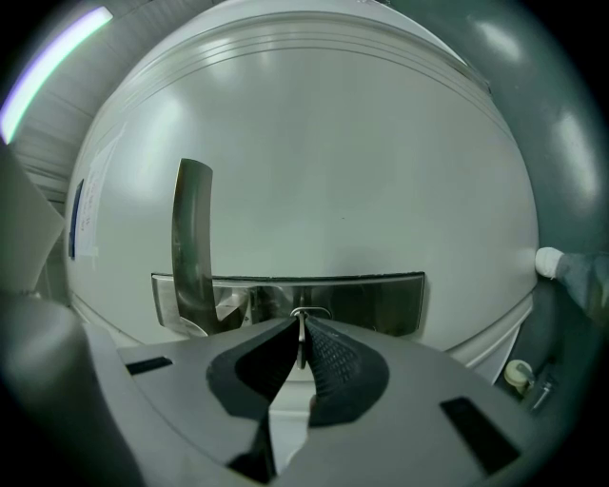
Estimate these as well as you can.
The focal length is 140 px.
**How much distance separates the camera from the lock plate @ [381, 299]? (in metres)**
Somewhere near 0.128 metres.

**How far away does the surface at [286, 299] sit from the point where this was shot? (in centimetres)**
12.7 centimetres or so.

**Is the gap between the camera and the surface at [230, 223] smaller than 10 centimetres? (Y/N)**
N.

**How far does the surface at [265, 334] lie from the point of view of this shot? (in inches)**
It's 2.9 inches away.

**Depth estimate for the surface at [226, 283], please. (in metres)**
Estimated at 0.128 metres.

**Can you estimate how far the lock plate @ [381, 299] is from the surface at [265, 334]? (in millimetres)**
About 111 millimetres.

